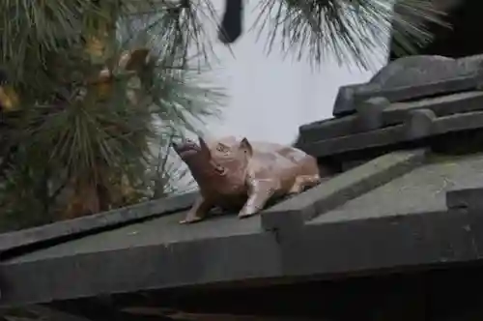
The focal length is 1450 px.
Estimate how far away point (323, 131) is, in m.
3.574
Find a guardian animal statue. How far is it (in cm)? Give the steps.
Location: (244, 174)
Opposite edges: (194, 176), (318, 170)
Apparent size = √((318 - 194)² + (176 - 170)²) = 124 px
Actual size ≈ 27.0 cm
Depth = focal length · actual size / apparent size = 1450 · 27.0 / 124 = 315.7 cm
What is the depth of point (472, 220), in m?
2.529
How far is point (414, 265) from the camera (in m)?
2.579
